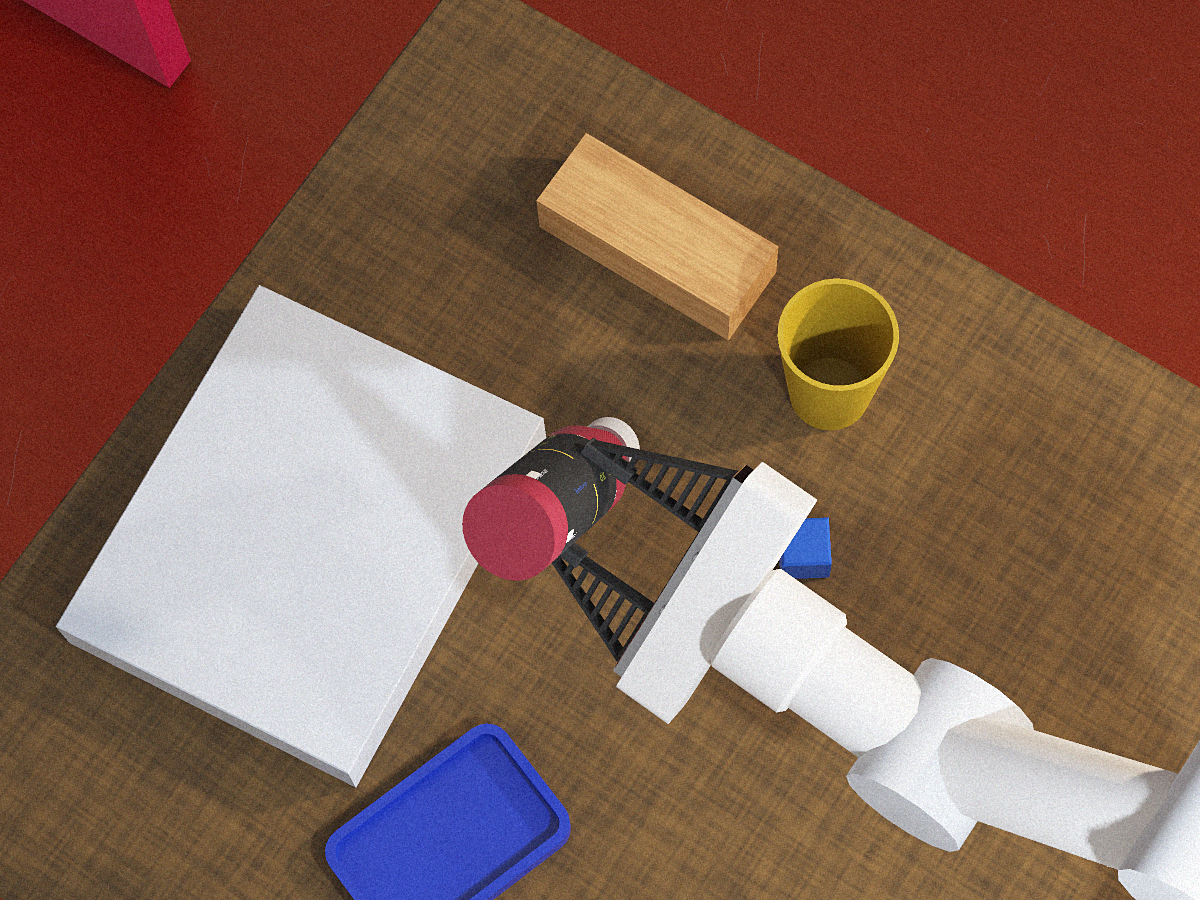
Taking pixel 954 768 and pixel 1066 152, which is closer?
pixel 954 768

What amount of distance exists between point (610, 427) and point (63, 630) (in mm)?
347

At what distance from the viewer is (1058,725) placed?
55.25 inches

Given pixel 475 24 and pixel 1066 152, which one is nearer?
pixel 475 24

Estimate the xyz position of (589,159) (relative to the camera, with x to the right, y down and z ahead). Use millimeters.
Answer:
(-6, -168, 1486)

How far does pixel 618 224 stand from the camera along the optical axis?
4.828ft

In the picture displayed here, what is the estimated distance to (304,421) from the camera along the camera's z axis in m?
1.44

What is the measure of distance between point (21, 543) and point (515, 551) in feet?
4.20

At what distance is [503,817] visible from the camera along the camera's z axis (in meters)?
1.39

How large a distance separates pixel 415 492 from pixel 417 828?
184 mm

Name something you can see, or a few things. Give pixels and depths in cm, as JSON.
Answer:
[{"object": "bottle", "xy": [544, 501], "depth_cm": 116.4}, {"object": "box", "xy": [300, 534], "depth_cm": 141.6}]

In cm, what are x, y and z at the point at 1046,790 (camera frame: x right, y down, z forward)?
(19.2, 14.7, 110.9)

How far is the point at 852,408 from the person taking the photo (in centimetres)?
142.2

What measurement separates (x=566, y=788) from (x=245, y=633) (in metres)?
0.19

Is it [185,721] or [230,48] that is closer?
[185,721]

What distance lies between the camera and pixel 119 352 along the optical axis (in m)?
2.42

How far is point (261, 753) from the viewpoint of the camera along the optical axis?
141.2 cm

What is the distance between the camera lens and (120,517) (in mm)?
1423
